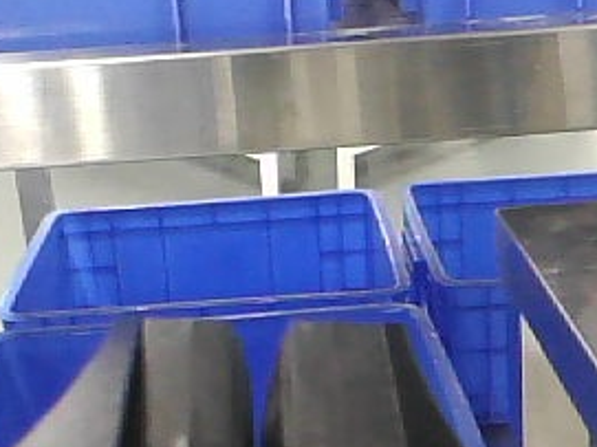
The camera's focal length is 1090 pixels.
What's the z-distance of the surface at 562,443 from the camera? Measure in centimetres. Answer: 63.1
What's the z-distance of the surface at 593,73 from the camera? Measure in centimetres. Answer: 59.3
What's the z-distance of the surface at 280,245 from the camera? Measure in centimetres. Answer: 140.8
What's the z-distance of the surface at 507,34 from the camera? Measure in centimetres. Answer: 58.3
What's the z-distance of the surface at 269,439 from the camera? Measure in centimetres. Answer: 10.4
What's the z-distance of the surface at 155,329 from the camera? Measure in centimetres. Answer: 11.6
